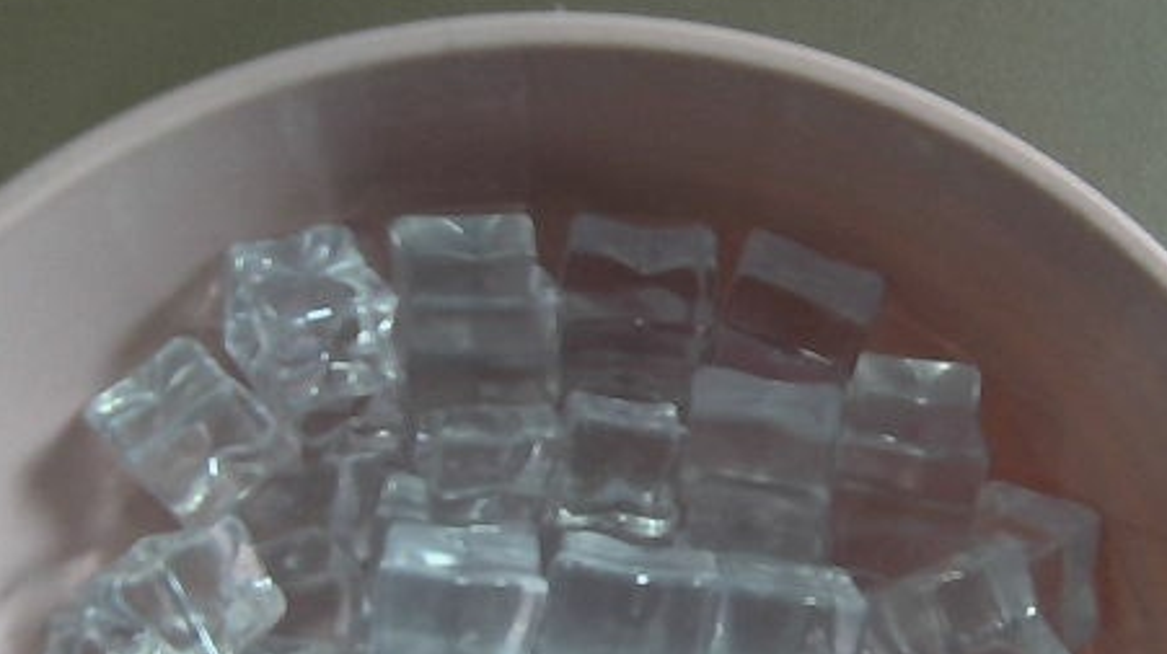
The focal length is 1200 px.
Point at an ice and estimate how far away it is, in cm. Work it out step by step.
Pixel: (182, 427)
Opposite edges: (132, 375), (248, 490)
Apparent size = √((248 − 132)² + (490 − 375)²) = 163 px
Actual size ≈ 2.2 cm
Depth = focal length × actual size / apparent size = 1200 × 2.2 / 163 = 16.2 cm
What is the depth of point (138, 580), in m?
0.172
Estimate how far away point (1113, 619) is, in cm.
18.9
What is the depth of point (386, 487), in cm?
17.6
